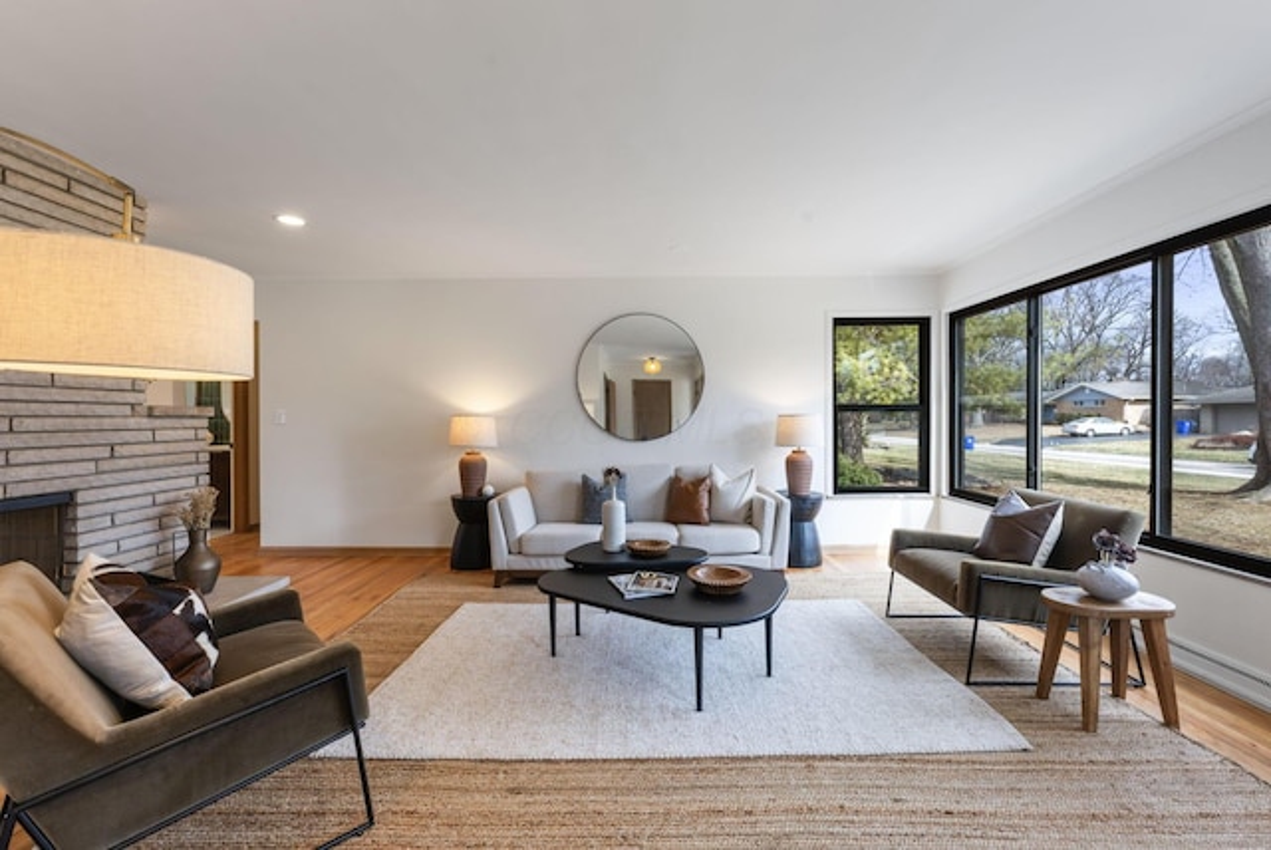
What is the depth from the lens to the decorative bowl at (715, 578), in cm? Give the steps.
Opposite edges: (686, 575), (752, 578)
True size across the view ≈ 30.2 cm
Size in pixels = √((752 - 686)² + (578 - 575)²) = 66 px
Focal length ≈ 570 px
Depth = focal length × true size / size in pixels = 570 × 30.2 / 66 = 260.8 cm
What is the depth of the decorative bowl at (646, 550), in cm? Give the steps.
Opposite edges: (626, 548), (671, 548)
True size across the view ≈ 24.4 cm
Size in pixels = 671 - 626 = 45 px
Depth = focal length × true size / size in pixels = 570 × 24.4 / 45 = 309.1 cm
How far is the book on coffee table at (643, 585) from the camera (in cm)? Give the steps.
Opposite edges: (611, 584), (679, 577)
True size across the view ≈ 31.7 cm
Size in pixels = √((679 - 611)² + (584 - 577)²) = 68 px
Depth = focal length × true size / size in pixels = 570 × 31.7 / 68 = 265.7 cm
